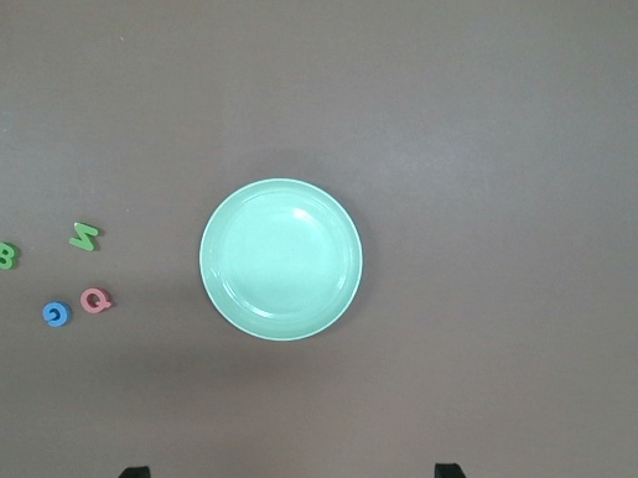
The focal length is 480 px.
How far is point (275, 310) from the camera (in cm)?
61.6
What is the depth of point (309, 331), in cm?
60.1
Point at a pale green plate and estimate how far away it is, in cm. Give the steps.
Position in the image: (281, 260)
Endpoints: (200, 260), (363, 260)
Span in pixels = 363 - 200 = 163 px
Physical span ≈ 19.9 cm
Distance = focal length * physical span / span in pixels = 480 * 19.9 / 163 = 58.6 cm
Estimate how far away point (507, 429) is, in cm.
64.2
